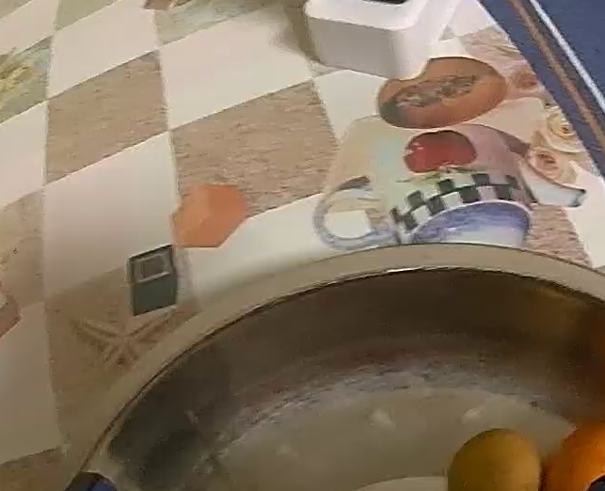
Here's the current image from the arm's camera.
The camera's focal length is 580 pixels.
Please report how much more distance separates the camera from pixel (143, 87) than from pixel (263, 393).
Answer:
97 millimetres farther.
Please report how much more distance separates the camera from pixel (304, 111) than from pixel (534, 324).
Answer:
82 millimetres farther.
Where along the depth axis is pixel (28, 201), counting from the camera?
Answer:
About 252 millimetres.
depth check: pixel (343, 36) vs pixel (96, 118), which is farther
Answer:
It's pixel (96, 118).
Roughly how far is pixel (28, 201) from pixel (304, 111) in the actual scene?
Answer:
Around 135 millimetres, point to point.
